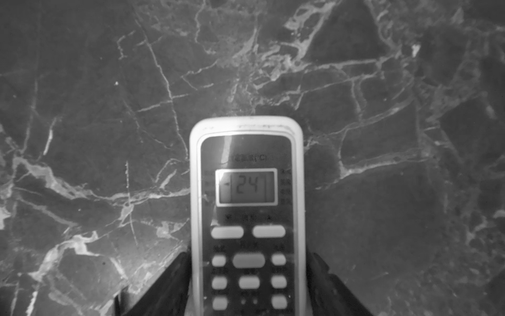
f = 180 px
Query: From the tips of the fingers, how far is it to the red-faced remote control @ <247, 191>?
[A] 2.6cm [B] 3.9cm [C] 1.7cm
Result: [B]
